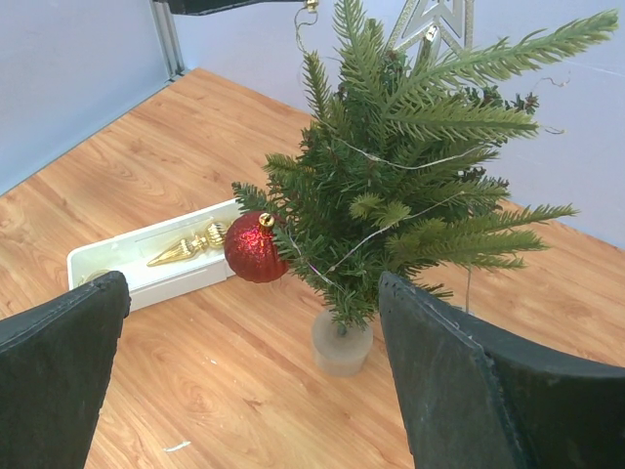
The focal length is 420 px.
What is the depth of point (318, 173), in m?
0.271
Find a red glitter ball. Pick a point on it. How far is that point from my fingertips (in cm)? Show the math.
Where the fingertips would meet: at (250, 283), depth ≈ 14.9 cm
Red glitter ball: at (252, 258), depth ≈ 31.6 cm
Forward = object depth - fingertip depth = 31.6 - 14.9 = 16.7 cm
Right of the fingertips ≈ -0.5 cm
Down from the fingertips ≈ 0.2 cm
Total distance = √(forward² + right² + down²) = √(16.7² + (-0.5)² + 0.2²) = 16.7 cm
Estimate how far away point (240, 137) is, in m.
0.815
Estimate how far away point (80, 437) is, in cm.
11.3
